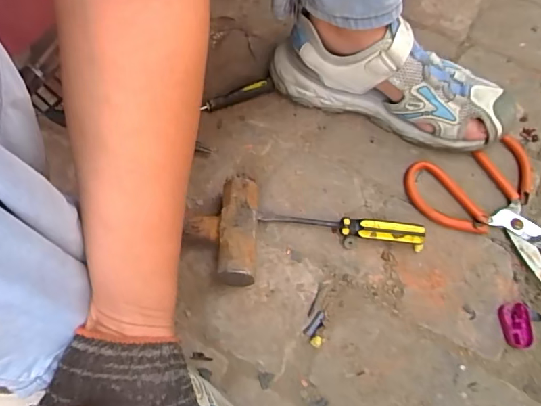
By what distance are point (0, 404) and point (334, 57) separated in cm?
42.2

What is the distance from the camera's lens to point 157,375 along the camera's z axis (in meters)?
0.28

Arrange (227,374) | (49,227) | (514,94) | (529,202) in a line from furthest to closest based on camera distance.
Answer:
(514,94) → (529,202) → (227,374) → (49,227)

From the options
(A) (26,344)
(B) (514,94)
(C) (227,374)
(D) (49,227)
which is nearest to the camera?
(D) (49,227)

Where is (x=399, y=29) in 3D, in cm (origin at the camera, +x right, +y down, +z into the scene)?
(12.8, -17.2, 45.2)

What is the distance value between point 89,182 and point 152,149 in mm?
43

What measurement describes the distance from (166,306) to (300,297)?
0.584ft

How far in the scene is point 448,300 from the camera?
0.44 meters

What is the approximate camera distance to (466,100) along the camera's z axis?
1.562 feet

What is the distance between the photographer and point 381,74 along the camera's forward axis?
1.511 ft

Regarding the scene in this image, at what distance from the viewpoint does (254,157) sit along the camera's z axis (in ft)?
1.66

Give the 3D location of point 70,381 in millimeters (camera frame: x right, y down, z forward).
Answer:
(-124, 110, 277)

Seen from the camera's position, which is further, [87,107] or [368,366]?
[368,366]

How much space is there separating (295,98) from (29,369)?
37.6 cm

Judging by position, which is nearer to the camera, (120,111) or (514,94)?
(120,111)

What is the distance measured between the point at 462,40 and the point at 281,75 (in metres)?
0.26

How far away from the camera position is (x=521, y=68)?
56.3 cm

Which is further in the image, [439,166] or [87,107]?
[439,166]

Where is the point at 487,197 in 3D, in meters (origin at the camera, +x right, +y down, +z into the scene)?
(0.229, -0.006, 0.483)

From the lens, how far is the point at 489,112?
0.47 meters

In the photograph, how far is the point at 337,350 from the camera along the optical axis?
0.42 m

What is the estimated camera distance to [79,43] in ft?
0.76

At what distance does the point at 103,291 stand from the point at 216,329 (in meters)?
0.16
